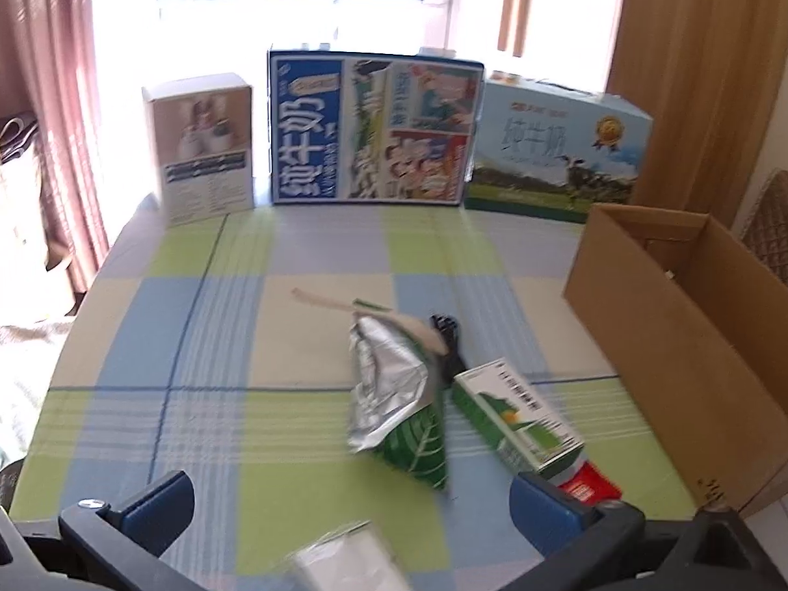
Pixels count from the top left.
**Question:** What gripper opening do I need for the green leaf-print foil bag?
**Answer:** Approximately 74mm.

**Question:** checking depth order, the small white box seen at [197, 121] or the green leaf-print foil bag nearer the camera?
**Answer:** The green leaf-print foil bag.

